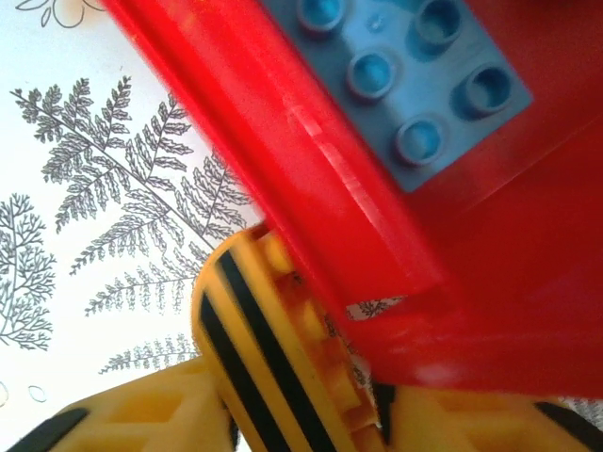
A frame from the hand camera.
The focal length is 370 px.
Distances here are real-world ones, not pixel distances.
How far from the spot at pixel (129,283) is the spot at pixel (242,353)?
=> Approx. 5.4cm.
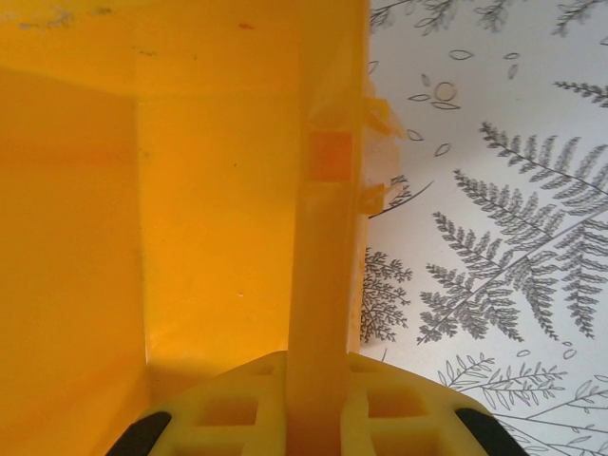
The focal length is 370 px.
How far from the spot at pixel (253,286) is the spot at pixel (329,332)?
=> Approx. 9.5cm.
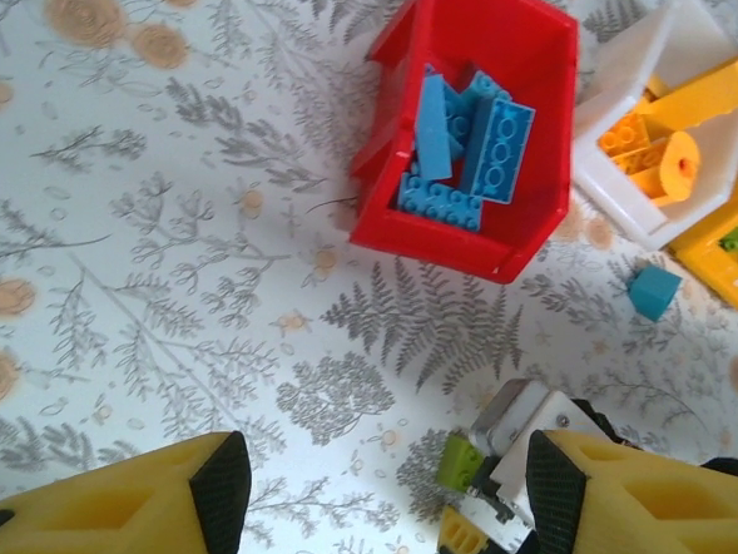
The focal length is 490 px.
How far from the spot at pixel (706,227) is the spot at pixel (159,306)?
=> Approx. 42.8cm.
